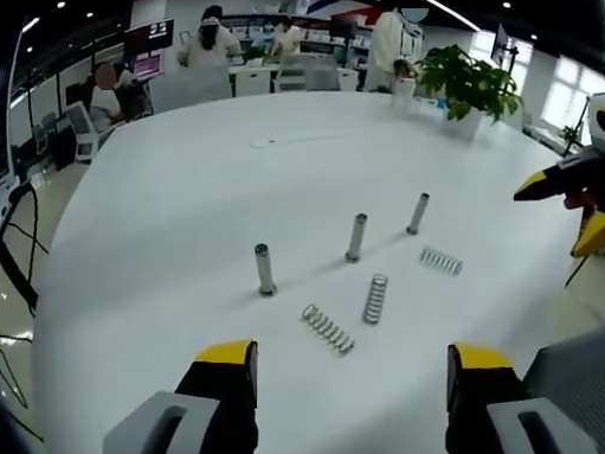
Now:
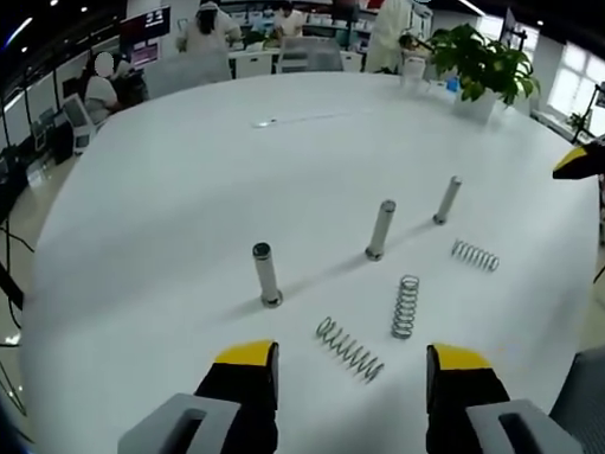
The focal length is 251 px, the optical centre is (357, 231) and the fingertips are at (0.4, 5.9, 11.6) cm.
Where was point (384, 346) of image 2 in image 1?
[356, 329]
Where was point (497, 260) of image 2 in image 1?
[461, 265]
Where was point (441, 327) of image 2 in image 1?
[407, 319]
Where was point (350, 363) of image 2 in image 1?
[329, 340]
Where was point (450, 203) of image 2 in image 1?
[420, 216]
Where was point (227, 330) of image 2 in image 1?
[227, 317]
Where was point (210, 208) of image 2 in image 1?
[214, 217]
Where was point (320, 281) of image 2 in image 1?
[308, 280]
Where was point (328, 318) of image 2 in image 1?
[312, 304]
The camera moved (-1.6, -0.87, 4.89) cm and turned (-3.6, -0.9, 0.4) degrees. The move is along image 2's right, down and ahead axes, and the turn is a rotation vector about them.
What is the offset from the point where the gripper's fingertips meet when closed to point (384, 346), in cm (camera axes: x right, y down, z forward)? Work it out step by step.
Match in image 1: (356, 329)
Lens distortion: too large to triangulate
Depth ≈ 16.6 cm
Right of the camera ≈ 1.9 cm
Down from the camera ≈ 8.2 cm
Offset = (right, down, depth) - fingertips = (1.9, 8.2, 16.6) - (0.4, 5.9, 11.6) = (1.5, 2.3, 5.0) cm
Between the fingers? no
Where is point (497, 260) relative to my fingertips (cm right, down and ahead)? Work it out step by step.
Match in image 1: (461, 265)
Lens distortion: too large to triangulate
Depth ≈ 23.5 cm
Right of the camera ≈ 14.9 cm
Down from the camera ≈ 3.0 cm
Offset = (right, down, depth) - fingertips = (14.9, 3.0, 23.5) - (0.4, 5.9, 11.6) = (14.5, -2.9, 11.9) cm
Between the fingers? no
